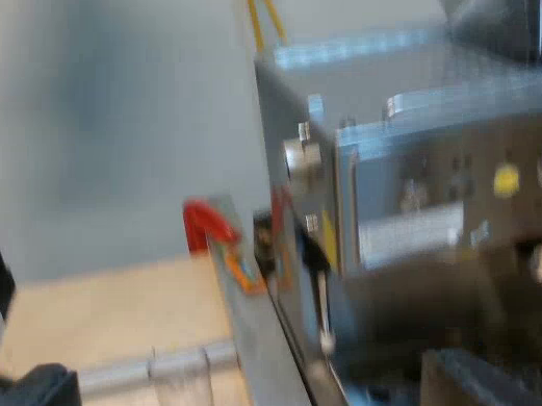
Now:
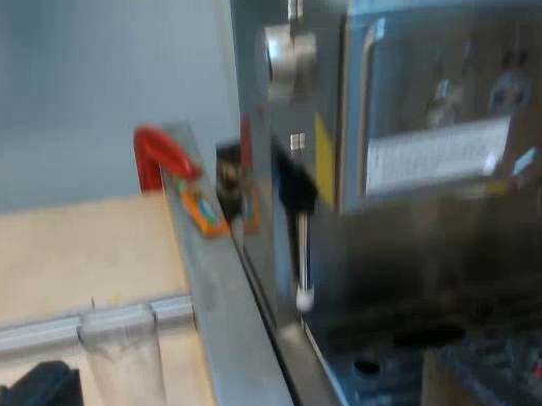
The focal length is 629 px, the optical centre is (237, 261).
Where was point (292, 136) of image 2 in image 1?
[308, 216]
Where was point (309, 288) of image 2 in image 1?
[330, 334]
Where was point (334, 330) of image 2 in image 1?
[352, 366]
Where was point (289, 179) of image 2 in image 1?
[309, 247]
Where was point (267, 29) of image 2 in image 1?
[285, 142]
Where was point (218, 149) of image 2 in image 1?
[255, 218]
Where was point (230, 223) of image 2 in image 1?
[266, 279]
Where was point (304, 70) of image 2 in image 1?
[313, 174]
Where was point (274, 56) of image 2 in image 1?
[291, 162]
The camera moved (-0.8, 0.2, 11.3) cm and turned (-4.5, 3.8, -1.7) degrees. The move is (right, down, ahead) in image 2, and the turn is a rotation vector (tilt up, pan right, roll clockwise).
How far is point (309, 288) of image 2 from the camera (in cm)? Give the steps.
Same point in image 1: (330, 334)
Lens distortion: small
Corrected for the turn = (330, 334) rotated by (4.5, -3.8, 1.7) degrees = (286, 286)
Parallax in x = 286 − 309 = -23 px
Pixels from centre = 286 − 237 = 49 px
Depth = (focal length × move right − pixels from centre × move ahead) / parallax = (629 × (-0.8) − 49 × 11.3) / (-23) = (-503.2 − 553.7) / (-23) = -1056.9 / (-23) = 46.0 cm
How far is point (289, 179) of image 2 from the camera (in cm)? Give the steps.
Same point in image 1: (309, 247)
Lens distortion: small
Corrected for the turn = (309, 247) rotated by (4.5, -3.8, 1.7) degrees = (268, 199)
Parallax in x = 268 − 289 = -21 px
Pixels from centre = 268 − 237 = 31 px
Depth = (focal length × move right − pixels from centre × move ahead) / parallax = (629 × (-0.8) − 31 × 11.3) / (-21) = (-503.2 − 350.3) / (-21) = -853.5 / (-21) = 40.6 cm
